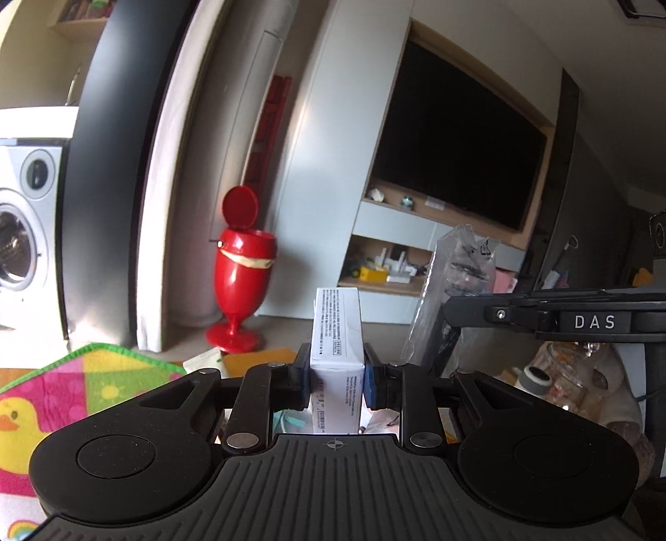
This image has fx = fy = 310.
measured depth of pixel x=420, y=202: 2058 mm
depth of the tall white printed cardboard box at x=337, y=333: 132 mm
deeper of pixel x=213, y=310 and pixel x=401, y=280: Pixel x=401, y=280
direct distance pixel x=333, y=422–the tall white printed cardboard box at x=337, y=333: 40 mm
